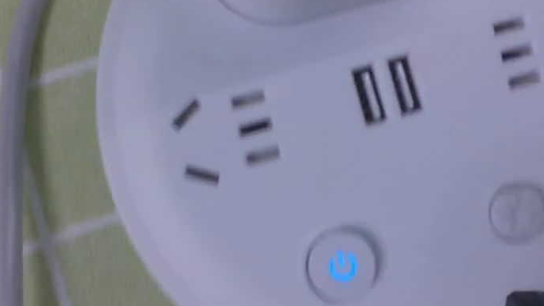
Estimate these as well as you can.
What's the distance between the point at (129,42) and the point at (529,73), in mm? It comes to 91 millimeters.
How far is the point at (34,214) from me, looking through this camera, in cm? The point at (34,214) sits about 18.5 centimeters away.
